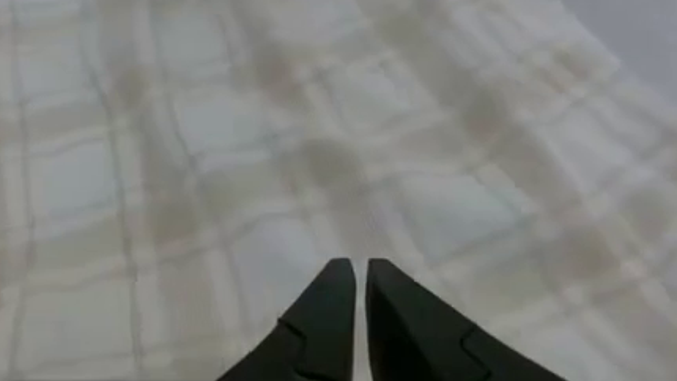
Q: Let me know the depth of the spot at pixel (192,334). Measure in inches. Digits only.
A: 7.2
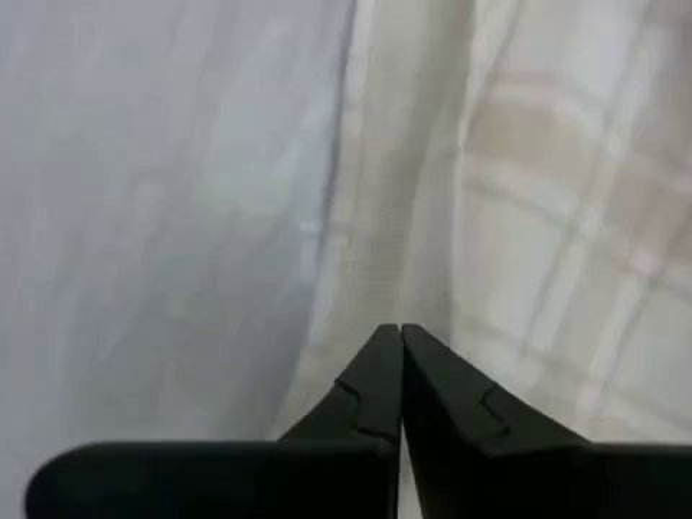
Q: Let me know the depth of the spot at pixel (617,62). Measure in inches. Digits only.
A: 5.6
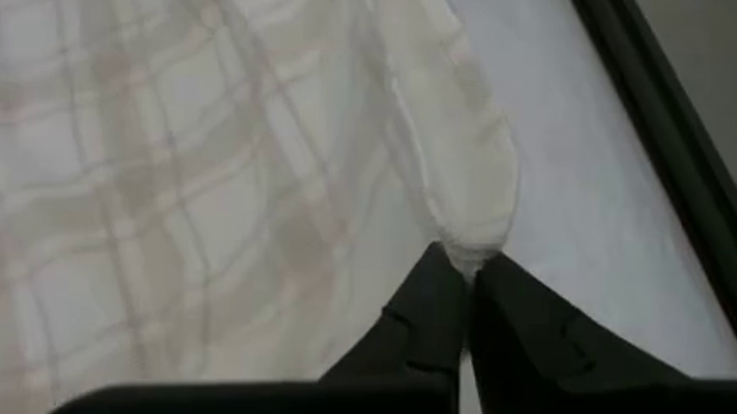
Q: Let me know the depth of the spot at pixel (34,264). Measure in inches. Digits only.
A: 9.4
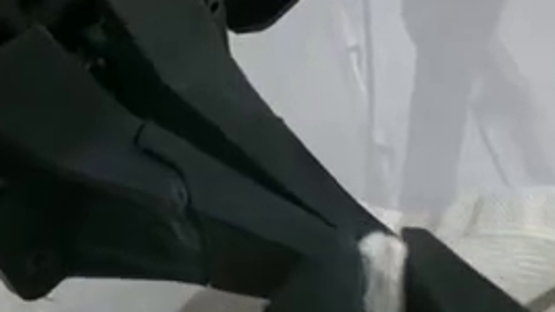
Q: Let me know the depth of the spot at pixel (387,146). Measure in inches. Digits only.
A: 9.8
